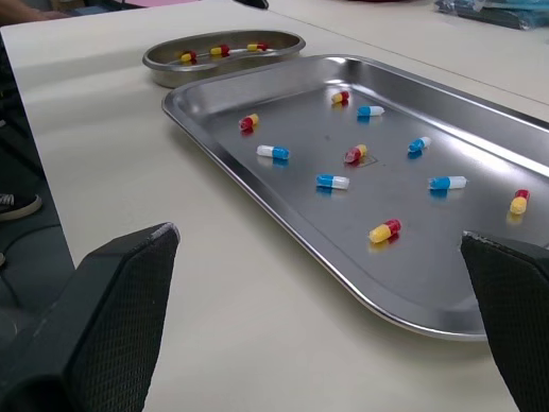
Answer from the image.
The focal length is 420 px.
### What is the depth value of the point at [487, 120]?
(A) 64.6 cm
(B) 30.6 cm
(B) 30.6 cm

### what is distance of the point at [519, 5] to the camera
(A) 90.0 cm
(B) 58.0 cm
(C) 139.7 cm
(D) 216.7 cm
(B) 58.0 cm

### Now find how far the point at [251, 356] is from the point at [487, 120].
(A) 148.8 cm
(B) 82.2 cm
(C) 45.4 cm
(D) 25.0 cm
(D) 25.0 cm

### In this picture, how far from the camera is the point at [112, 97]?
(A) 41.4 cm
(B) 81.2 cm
(A) 41.4 cm

